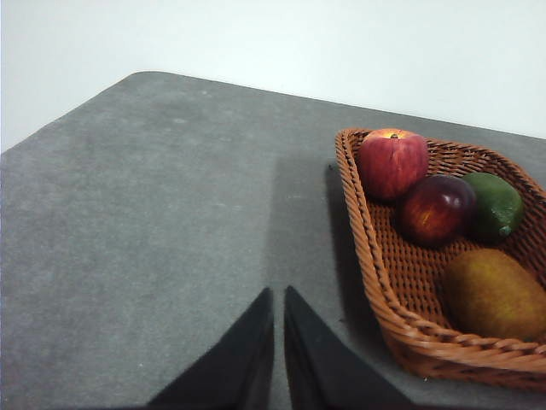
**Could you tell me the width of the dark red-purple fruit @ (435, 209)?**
6.9cm

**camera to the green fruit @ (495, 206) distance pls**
Roughly 34.4cm.

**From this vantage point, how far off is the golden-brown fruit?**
Its depth is about 24.9cm.

